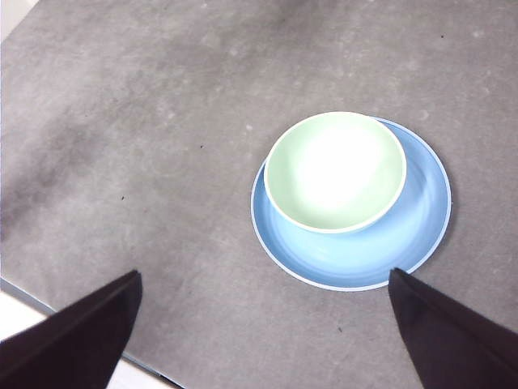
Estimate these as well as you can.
* **closer_to_gripper the blue plate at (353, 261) or the green bowl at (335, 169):** The blue plate.
